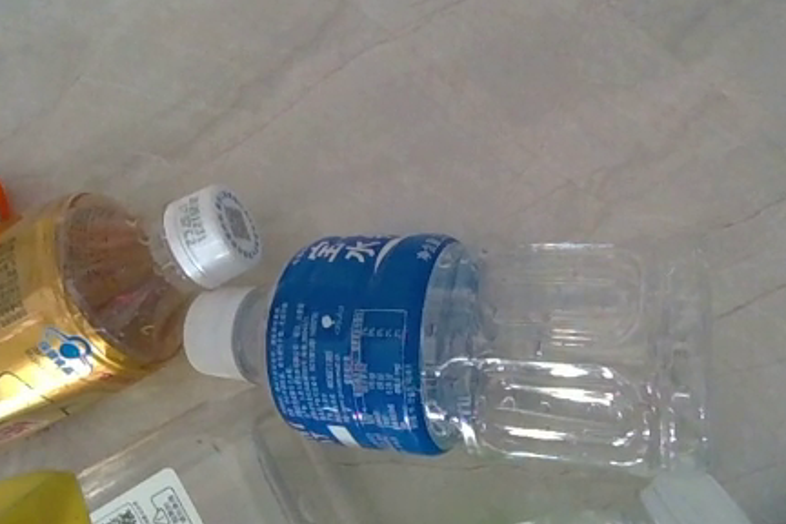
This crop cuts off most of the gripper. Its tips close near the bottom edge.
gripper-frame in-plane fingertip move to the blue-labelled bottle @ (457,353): Right by 0.5 centimeters, down by 3.7 centimeters.
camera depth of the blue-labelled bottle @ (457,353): 18.5 centimeters.
